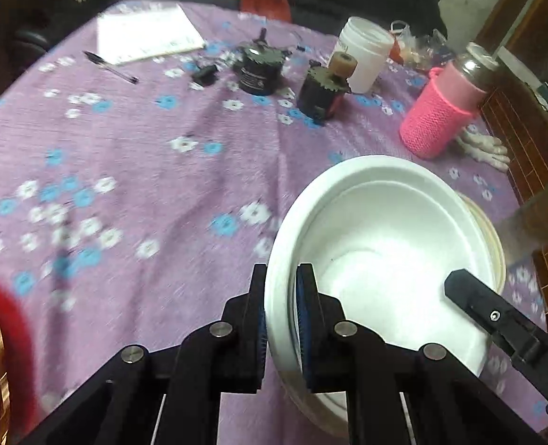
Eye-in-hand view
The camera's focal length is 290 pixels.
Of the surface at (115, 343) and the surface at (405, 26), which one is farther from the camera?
The surface at (405, 26)
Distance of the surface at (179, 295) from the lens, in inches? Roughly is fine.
9 inches
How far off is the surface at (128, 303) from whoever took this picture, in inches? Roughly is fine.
8 inches
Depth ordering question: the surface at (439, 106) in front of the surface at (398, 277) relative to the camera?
No
